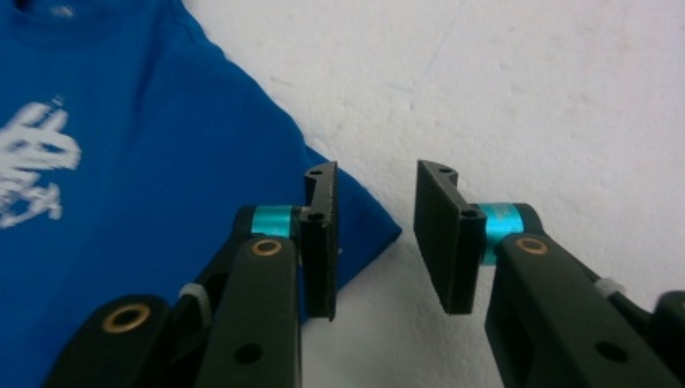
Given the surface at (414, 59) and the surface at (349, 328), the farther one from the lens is the surface at (414, 59).
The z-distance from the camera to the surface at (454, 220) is 7.6 cm.
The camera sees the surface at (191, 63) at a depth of 16.4 cm.
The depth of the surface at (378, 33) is 16.0 cm.
